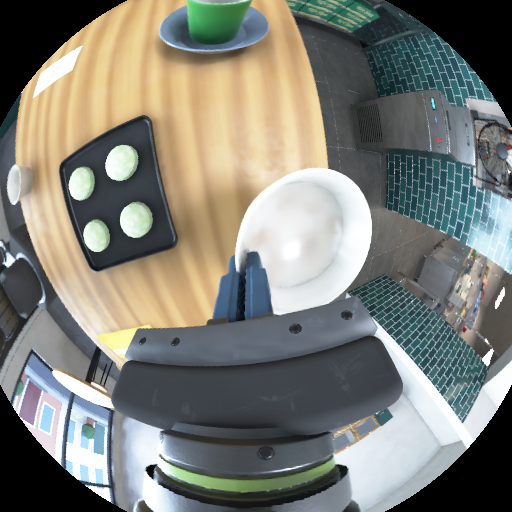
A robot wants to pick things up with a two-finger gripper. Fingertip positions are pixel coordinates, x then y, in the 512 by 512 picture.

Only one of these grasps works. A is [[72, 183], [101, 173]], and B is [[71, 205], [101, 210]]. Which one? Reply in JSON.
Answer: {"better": "A", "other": "misses"}

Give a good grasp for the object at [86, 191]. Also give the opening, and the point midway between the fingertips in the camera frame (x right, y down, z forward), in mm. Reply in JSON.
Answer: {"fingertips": [[71, 199], [103, 169]], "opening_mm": 80, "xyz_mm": [-251, -105, 149]}

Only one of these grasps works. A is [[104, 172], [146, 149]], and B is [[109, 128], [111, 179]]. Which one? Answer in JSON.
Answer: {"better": "A", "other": "slips"}

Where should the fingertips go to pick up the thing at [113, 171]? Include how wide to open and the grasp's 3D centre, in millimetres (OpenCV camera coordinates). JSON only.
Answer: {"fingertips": [[120, 187], [131, 138]], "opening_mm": 69, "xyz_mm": [-176, -126, 162]}

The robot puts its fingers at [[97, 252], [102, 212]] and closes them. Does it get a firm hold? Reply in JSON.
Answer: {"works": true}

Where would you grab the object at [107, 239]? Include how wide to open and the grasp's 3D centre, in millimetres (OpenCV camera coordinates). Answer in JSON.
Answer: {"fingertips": [[91, 213], [110, 251]], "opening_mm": 69, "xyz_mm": [-238, -35, 188]}

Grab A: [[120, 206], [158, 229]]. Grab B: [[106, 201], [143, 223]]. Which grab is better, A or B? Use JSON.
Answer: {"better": "A", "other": "finger_hits_object"}

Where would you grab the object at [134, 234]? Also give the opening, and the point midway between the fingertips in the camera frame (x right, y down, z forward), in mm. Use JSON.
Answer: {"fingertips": [[128, 197], [150, 238]], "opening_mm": 69, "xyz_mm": [-165, -53, 201]}

